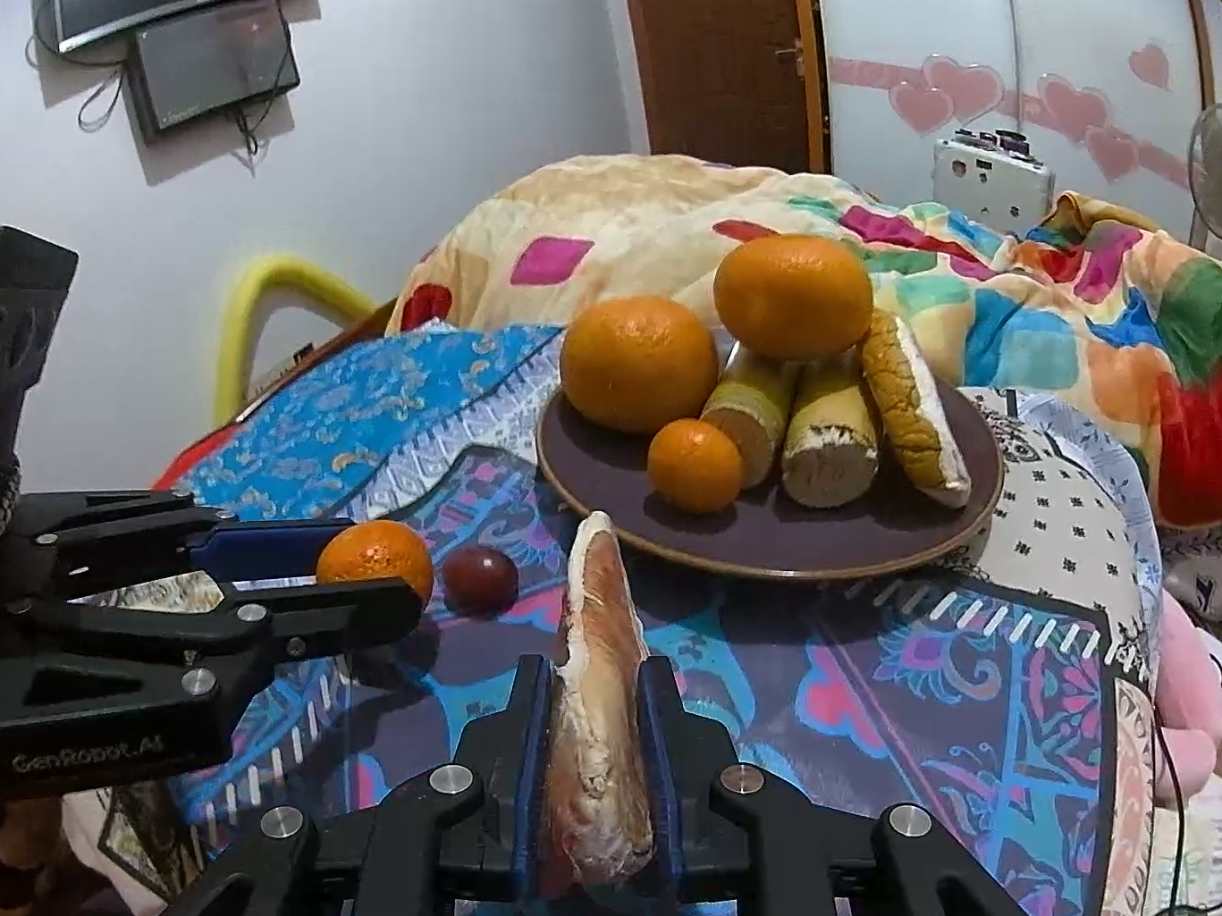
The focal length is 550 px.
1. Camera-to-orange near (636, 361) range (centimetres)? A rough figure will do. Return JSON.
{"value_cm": 20}
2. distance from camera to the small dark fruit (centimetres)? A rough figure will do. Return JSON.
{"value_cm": 18}
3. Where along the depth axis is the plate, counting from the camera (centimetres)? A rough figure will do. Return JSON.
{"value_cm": 17}
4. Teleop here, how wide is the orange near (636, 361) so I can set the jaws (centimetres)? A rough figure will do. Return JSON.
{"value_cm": 6}
